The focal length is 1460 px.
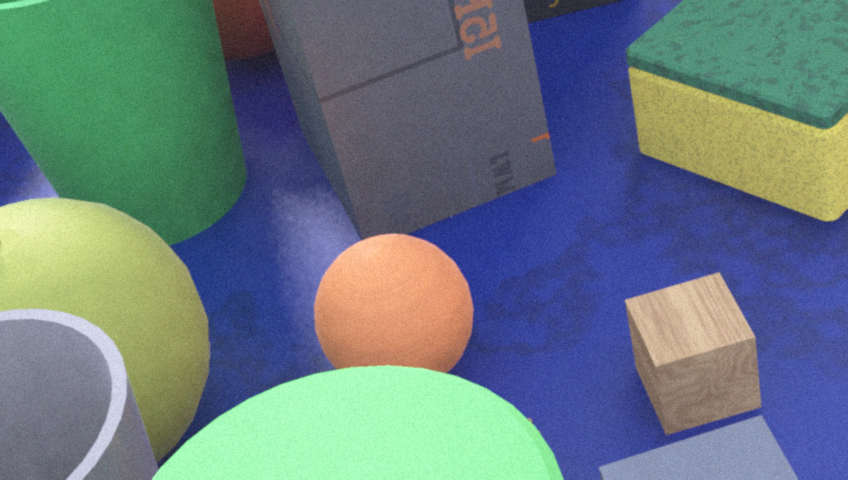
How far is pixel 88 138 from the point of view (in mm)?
436

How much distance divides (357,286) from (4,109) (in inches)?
5.43

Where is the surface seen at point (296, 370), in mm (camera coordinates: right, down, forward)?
(-36, 37, 416)

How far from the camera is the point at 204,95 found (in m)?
0.45

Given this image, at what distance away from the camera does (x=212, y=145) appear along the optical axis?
461 mm

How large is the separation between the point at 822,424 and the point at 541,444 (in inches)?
6.29

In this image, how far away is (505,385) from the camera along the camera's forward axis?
0.40m

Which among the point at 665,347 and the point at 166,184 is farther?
the point at 166,184

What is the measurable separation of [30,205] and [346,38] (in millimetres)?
97

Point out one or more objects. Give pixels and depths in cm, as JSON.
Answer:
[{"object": "ball", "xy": [393, 306], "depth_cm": 37.2}]

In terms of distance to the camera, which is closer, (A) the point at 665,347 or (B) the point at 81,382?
(B) the point at 81,382

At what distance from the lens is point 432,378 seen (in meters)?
0.24

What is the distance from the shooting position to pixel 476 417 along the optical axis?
0.23 m

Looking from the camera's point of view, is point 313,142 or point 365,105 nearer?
point 365,105

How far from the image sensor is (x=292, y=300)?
1.442ft

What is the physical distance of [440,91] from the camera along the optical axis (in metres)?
0.42

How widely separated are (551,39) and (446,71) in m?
0.10

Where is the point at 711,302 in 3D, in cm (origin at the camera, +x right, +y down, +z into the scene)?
(7.2, 1.6, 36.6)
